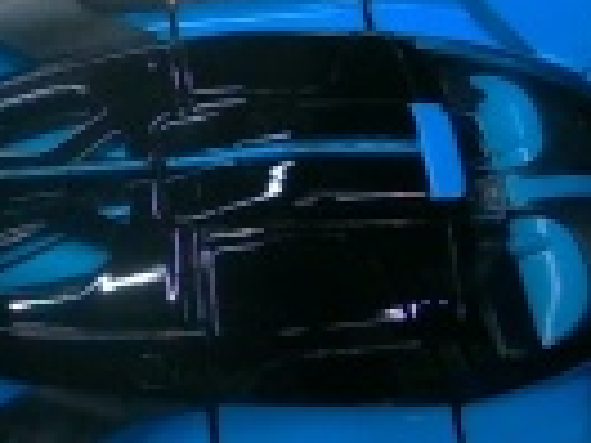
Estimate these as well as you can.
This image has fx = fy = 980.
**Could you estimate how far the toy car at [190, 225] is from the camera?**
Maybe 9.0cm.

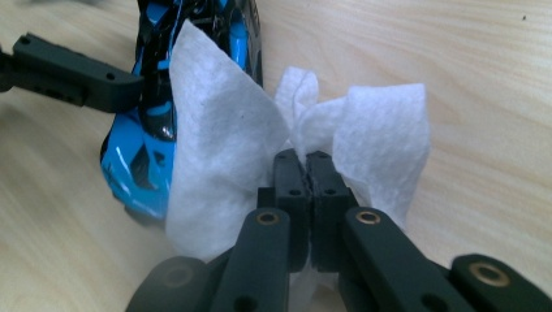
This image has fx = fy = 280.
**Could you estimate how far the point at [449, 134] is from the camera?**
Maybe 11.4cm.

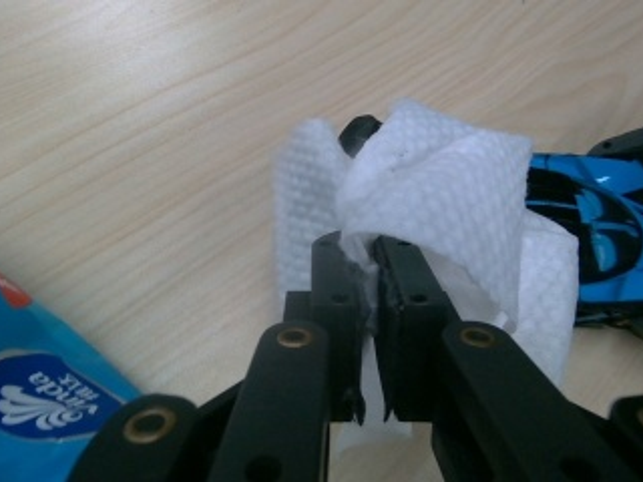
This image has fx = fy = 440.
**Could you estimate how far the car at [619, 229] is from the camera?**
Maybe 15.9cm.

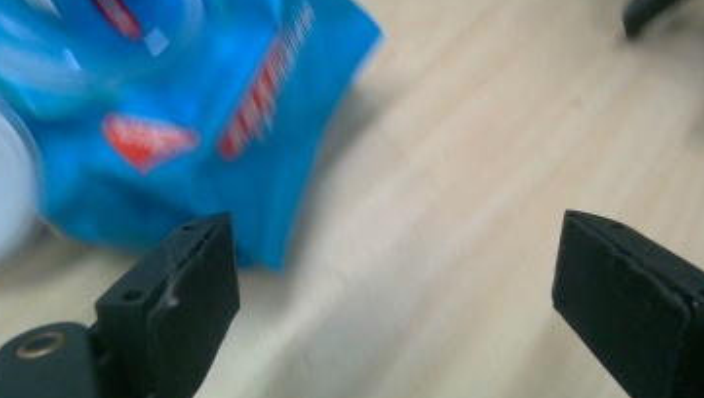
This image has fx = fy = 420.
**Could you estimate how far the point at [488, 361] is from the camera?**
Maybe 14.2cm.

